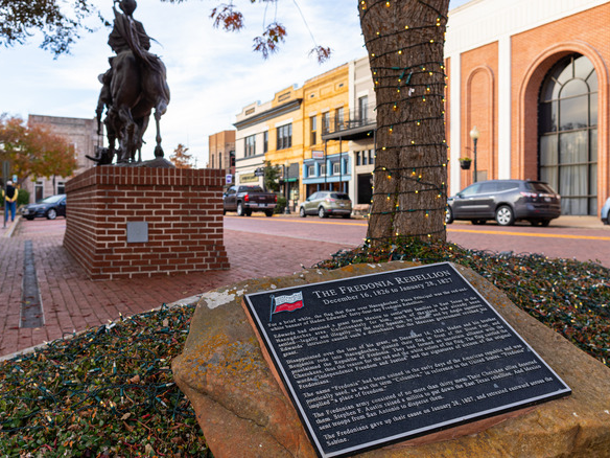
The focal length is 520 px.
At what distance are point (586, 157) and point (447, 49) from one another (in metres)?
10.5

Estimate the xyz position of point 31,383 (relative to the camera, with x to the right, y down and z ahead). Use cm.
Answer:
(-154, 87, 291)

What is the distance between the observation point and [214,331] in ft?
8.50

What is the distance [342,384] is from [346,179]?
3841 centimetres

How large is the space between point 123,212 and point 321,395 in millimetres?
5138

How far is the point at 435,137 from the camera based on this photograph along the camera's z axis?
4.34 meters

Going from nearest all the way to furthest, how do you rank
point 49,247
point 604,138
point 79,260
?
point 79,260 < point 49,247 < point 604,138

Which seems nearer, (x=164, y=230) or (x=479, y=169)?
(x=164, y=230)

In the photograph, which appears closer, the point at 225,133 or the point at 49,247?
the point at 49,247

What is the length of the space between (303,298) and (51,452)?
136cm

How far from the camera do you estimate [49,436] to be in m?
2.44

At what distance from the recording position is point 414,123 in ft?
14.1

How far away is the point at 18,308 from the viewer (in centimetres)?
503

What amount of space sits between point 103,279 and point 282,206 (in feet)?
109

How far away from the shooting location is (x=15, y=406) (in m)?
2.68

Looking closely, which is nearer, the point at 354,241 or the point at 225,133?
the point at 354,241

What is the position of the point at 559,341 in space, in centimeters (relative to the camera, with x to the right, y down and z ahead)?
(141, 62, 294)

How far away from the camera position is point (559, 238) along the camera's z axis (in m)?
12.6

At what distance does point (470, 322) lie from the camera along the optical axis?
2.81 m

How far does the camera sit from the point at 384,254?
4.27m

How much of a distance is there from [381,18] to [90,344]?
3.39m

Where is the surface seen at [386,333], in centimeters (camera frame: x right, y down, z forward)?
(41, 52, 262)

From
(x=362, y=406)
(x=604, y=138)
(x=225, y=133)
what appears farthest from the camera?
(x=225, y=133)
